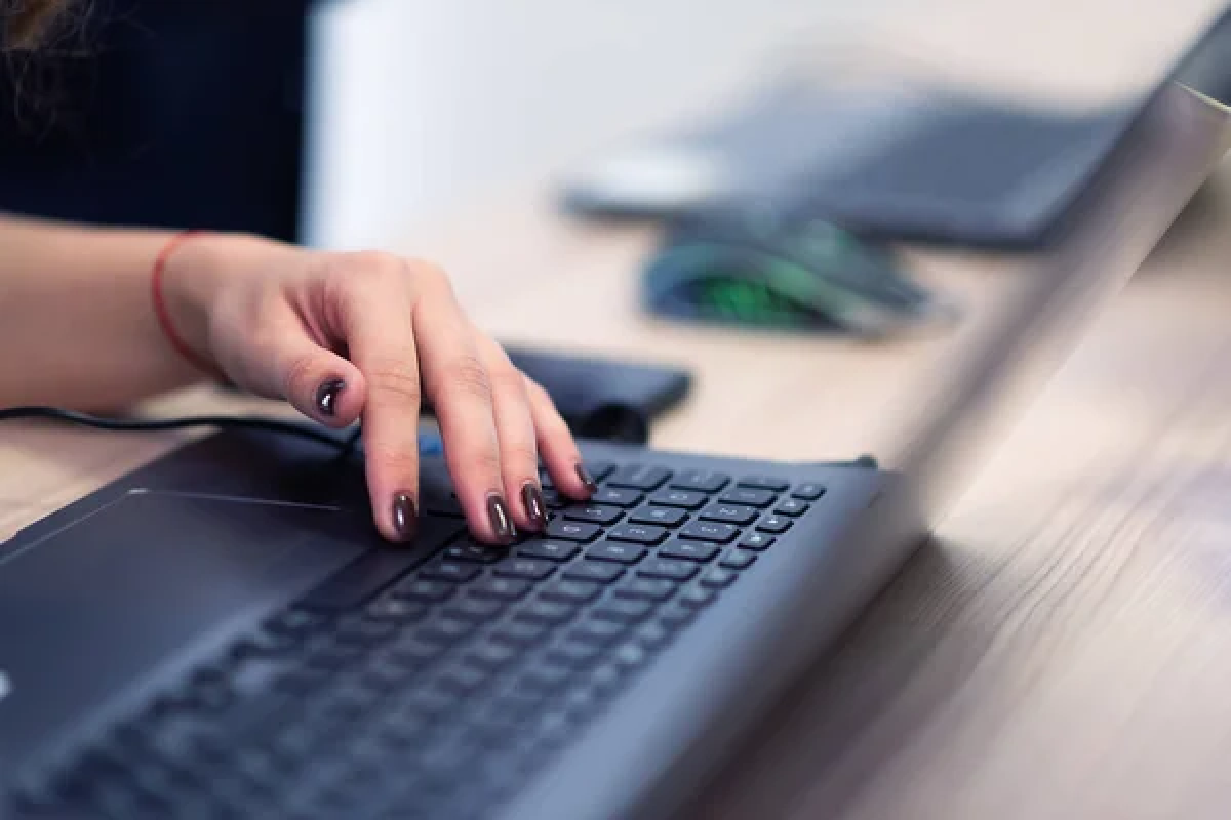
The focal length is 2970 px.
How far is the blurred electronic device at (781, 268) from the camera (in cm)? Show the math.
Edge pixels: (641, 278), (957, 312)
Real size ≈ 11.7 cm
Size in the image = √((957 − 641)² + (312 − 278)²) = 318 px
Depth = focal length × real size / size in the image = 2970 × 11.7 / 318 = 109.3 cm
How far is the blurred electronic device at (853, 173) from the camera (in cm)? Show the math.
Edge pixels: (566, 204), (1140, 102)
Real size ≈ 24.4 cm
Size in the image = √((1140 − 566)² + (204 − 102)²) = 583 px
Depth = focal length × real size / size in the image = 2970 × 24.4 / 583 = 124.3 cm
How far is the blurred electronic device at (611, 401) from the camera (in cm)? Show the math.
Edge pixels: (510, 358), (692, 381)
Real size ≈ 6.0 cm
Size in the image = √((692 − 510)² + (381 − 358)²) = 183 px
Depth = focal length × real size / size in the image = 2970 × 6.0 / 183 = 97.4 cm
